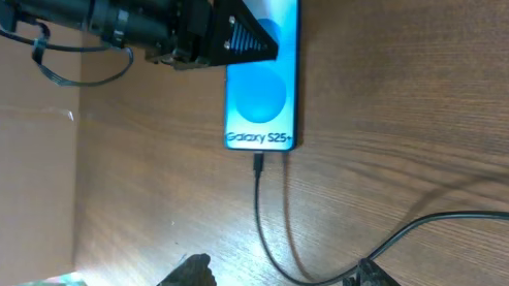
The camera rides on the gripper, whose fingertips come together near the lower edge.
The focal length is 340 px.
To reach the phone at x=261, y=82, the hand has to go left.
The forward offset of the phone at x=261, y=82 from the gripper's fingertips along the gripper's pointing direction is 27 cm.
